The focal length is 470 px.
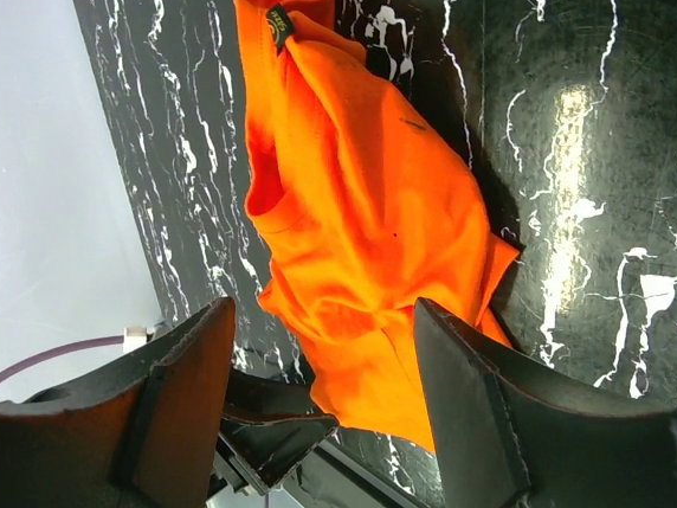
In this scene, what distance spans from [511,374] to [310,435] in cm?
34.9

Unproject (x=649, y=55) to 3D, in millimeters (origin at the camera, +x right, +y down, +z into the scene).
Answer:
(124, -79, 184)

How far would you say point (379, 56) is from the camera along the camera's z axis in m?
0.277

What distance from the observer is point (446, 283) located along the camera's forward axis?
0.259 m

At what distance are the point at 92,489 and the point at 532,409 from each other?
2.42 inches

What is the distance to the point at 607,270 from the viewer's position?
225mm

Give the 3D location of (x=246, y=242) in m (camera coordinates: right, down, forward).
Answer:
(-0.094, -0.012, 0.474)

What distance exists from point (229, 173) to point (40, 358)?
0.506 metres

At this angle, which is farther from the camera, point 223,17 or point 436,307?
point 223,17

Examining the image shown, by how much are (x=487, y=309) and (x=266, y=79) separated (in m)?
0.182

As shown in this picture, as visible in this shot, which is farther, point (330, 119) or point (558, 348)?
point (558, 348)

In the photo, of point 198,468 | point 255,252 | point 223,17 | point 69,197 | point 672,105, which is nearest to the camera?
point 198,468

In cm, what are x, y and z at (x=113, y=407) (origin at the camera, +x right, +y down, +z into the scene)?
(-3.3, 2.2, 6.6)

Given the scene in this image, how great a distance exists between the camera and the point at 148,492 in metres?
0.078

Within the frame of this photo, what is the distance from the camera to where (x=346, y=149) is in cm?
23.6

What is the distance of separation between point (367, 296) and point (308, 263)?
0.152 ft

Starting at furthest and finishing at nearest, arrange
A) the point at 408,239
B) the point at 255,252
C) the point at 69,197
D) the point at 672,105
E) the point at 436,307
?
the point at 69,197 > the point at 255,252 > the point at 408,239 > the point at 672,105 > the point at 436,307

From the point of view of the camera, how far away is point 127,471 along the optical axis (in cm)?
7.0

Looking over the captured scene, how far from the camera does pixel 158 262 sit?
69.6cm

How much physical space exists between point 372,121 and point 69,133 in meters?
0.601

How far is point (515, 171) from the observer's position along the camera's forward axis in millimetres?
241

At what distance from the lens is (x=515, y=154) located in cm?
23.8
